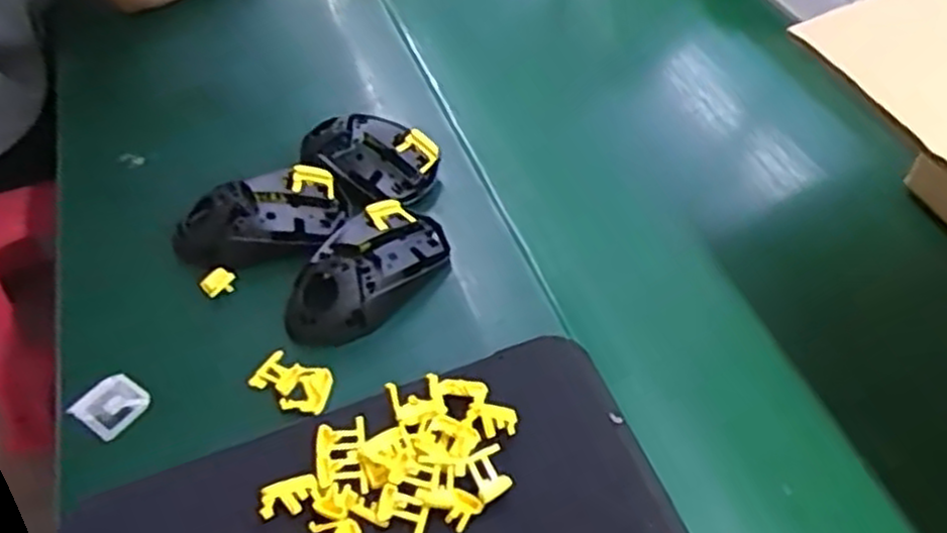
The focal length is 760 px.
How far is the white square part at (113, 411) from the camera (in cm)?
44.6
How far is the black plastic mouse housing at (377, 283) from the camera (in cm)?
49.7
